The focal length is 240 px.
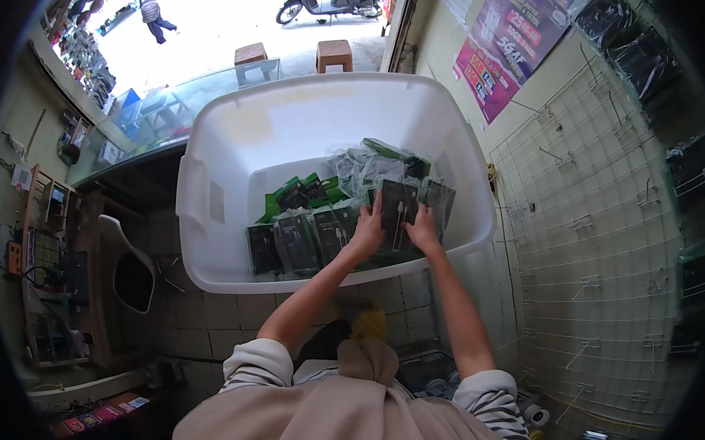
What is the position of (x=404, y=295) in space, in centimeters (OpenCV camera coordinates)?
(38.1, 55.4, 169.8)

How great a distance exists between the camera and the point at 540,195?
0.620 metres

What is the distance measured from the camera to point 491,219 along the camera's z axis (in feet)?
1.642

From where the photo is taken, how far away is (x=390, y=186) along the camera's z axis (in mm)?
538

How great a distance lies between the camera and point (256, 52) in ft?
5.461

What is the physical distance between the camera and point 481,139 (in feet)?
2.965

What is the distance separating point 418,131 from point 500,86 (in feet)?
1.312

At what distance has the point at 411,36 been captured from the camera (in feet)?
3.914

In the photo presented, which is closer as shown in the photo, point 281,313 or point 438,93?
point 281,313

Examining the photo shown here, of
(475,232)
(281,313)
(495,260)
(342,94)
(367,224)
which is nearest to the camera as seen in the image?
(281,313)

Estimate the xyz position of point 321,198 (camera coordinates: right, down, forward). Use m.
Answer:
(-0.101, -0.069, 0.791)

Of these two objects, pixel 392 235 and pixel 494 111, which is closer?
pixel 392 235

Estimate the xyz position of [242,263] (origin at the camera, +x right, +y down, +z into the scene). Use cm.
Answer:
(-34.4, 13.5, 69.7)

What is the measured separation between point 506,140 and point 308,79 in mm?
705

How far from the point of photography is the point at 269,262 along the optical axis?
0.745 m

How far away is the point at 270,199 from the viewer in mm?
839

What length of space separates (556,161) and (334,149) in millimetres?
761

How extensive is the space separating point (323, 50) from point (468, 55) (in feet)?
4.526

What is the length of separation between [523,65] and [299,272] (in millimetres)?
986

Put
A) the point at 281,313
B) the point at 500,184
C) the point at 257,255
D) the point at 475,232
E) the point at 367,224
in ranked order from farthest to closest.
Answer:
the point at 500,184 → the point at 257,255 → the point at 475,232 → the point at 367,224 → the point at 281,313

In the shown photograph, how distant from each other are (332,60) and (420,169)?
159.4 cm

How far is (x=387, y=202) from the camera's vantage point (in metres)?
0.537

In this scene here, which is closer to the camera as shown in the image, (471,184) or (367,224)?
(367,224)
